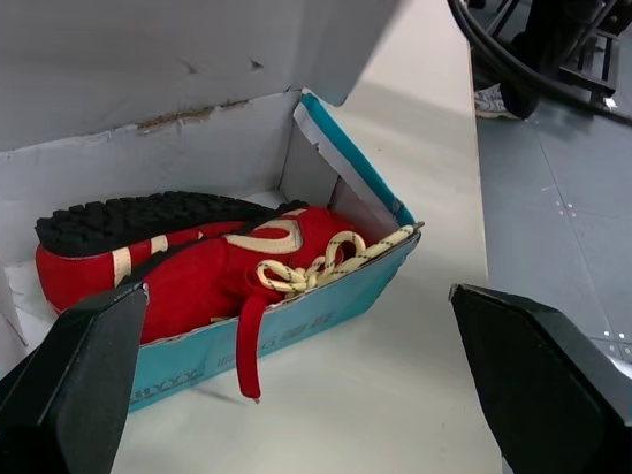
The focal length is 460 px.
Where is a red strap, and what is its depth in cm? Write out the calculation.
Location: (252, 313)
Endpoints: (246, 396), (254, 295)
Size in pixels = sqrt((254 - 246)^2 + (396 - 295)^2) = 101 px
Physical size ≈ 4.6 cm
Depth = focal length * physical size / size in pixels = 460 * 4.6 / 101 = 21.0 cm
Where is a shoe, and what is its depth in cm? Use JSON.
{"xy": [93, 244], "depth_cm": 19.4}
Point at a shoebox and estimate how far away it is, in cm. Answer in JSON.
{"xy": [104, 102], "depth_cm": 21.3}
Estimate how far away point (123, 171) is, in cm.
24.7
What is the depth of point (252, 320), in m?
0.19
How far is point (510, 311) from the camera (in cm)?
8.1
